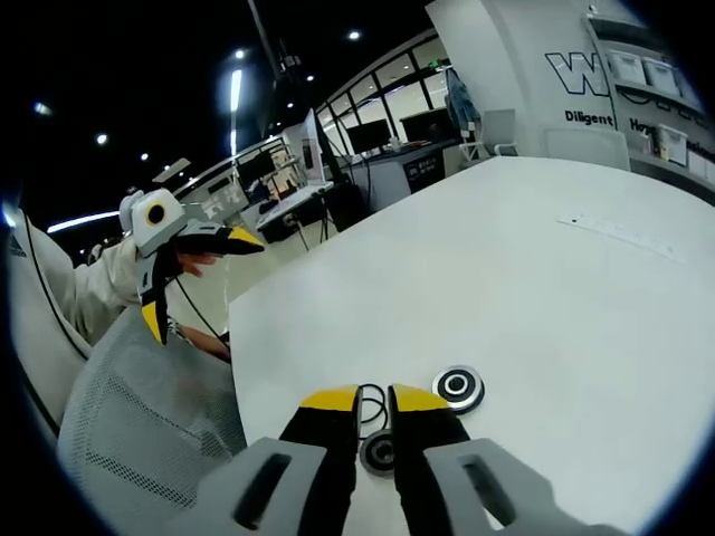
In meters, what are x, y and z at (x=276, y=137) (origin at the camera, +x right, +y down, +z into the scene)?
(-2.198, -3.248, 4.643)

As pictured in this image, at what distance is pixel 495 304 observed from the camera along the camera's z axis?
0.241 meters

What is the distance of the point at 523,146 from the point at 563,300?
2158 millimetres

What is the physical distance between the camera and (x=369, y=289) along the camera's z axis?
0.352 m

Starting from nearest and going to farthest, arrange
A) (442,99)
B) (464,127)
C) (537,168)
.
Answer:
(537,168)
(464,127)
(442,99)

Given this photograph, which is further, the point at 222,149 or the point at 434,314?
the point at 222,149

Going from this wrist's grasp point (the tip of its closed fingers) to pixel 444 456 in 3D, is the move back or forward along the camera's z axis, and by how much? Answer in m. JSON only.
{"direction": "back", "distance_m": 0.073}

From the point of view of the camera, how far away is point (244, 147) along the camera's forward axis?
4580 mm

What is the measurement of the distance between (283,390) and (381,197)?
2350 mm

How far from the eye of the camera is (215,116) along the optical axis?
275.3cm

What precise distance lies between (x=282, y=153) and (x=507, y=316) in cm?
542.1

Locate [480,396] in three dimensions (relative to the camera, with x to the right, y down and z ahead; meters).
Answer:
(0.089, 0.098, 0.155)

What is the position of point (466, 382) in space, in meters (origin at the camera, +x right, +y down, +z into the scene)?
(0.077, 0.085, 0.162)

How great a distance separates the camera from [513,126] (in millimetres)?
1516

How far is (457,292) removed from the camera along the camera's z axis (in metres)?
0.282

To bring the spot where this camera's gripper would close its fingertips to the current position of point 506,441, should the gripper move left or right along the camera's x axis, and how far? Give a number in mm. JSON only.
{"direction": "right", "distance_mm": 100}

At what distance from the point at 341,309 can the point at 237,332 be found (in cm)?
21.5

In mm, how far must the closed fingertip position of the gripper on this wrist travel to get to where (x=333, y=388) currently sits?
123

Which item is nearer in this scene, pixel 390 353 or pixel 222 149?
pixel 390 353

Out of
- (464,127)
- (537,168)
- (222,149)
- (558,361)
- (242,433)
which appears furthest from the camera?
(222,149)

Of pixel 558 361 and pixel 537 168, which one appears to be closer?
pixel 558 361

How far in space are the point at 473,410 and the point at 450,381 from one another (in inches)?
1.33

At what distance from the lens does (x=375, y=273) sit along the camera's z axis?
38.7cm

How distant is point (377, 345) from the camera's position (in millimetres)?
257

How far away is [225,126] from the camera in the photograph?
130.41 inches

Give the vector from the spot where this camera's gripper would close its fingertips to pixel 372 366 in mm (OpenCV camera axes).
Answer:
(0, 35, 109)

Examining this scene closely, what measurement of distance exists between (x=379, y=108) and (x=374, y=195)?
8.528 ft
